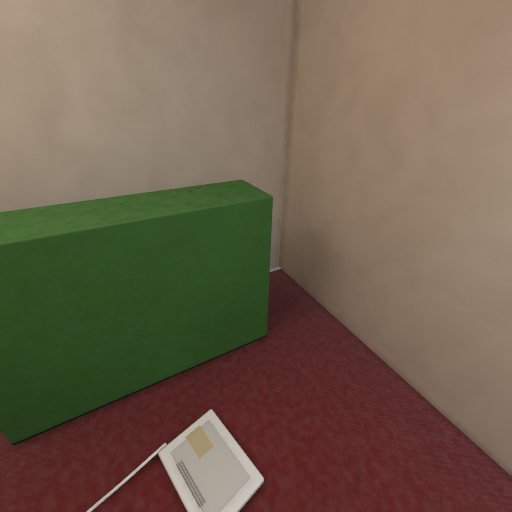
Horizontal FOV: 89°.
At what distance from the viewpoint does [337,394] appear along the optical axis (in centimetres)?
167.0

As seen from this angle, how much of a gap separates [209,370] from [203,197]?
118.1 centimetres

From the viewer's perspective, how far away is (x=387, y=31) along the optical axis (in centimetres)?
131.8

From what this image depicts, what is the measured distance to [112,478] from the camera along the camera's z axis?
1292mm

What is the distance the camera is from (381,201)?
1584 millimetres

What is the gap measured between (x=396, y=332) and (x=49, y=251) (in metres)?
1.968

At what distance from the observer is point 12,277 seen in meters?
1.039

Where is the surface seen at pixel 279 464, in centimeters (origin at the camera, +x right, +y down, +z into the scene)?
(12.2, 108.3, 134.8)

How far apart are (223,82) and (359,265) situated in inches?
62.94

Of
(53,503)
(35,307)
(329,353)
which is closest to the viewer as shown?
(35,307)

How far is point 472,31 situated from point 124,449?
8.285 feet

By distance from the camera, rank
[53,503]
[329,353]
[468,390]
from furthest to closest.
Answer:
[329,353]
[468,390]
[53,503]

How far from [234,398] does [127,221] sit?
1240 mm

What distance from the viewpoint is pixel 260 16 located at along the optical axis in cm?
172.1

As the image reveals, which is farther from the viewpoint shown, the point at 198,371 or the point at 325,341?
the point at 325,341

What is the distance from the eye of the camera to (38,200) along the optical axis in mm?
1607

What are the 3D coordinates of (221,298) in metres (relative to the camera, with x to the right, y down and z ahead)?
(-0.218, 0.268, 1.640)

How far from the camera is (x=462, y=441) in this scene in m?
1.447

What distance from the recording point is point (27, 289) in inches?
42.73

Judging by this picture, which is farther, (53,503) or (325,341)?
(325,341)

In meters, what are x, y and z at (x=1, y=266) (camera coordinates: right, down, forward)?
(-0.985, 0.041, 1.005)

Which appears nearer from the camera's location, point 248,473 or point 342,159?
point 248,473

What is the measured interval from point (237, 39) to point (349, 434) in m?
2.543
